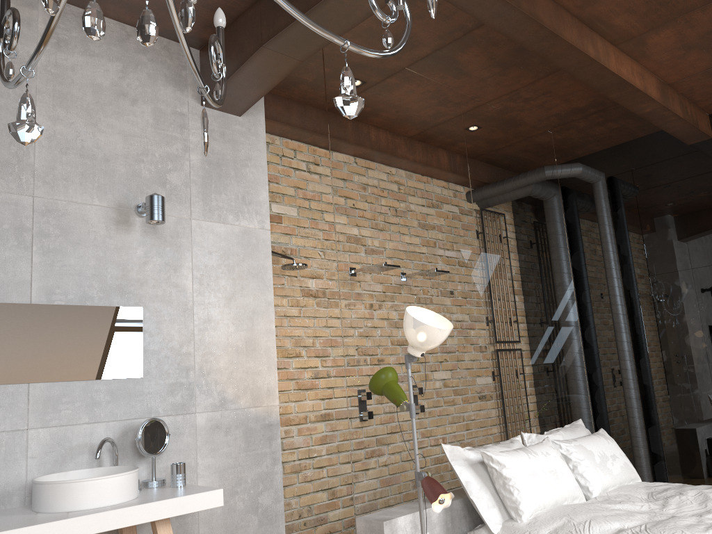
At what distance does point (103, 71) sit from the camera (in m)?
3.46

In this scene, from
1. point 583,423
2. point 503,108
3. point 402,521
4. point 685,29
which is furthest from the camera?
point 503,108

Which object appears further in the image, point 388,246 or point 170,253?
point 388,246

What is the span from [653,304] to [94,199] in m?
4.98

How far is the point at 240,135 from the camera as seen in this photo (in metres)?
4.04

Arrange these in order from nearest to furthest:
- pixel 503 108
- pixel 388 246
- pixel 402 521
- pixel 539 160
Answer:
pixel 402 521, pixel 388 246, pixel 503 108, pixel 539 160

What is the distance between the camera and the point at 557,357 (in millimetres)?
5064

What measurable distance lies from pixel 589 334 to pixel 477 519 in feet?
10.5

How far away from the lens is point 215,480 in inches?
136

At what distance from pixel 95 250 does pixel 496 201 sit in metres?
2.99

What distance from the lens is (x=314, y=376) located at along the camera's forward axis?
4.63 meters

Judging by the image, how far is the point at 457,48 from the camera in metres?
4.16

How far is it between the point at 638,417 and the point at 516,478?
9.30 feet

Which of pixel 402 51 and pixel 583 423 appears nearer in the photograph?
pixel 402 51

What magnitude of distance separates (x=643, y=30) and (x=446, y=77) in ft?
4.39

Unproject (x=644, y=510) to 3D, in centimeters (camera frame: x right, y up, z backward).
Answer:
(163, -137, -347)

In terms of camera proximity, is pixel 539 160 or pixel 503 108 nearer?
pixel 503 108

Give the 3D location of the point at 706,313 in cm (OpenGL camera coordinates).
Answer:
(313, -41, -551)

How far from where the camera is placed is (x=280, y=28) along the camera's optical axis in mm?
3297

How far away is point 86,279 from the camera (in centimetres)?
318

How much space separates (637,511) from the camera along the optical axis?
11.3 feet

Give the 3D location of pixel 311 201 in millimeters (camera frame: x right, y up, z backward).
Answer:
(-355, 528, -4951)

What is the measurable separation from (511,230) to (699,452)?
2.69 metres
